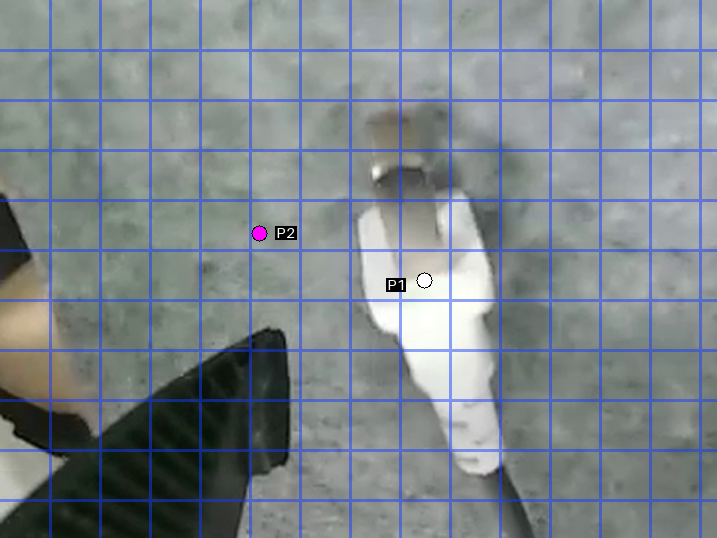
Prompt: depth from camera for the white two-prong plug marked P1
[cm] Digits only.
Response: 12.1

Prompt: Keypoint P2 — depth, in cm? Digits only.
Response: 13.4

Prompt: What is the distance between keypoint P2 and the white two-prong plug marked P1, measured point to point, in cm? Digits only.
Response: 2.8

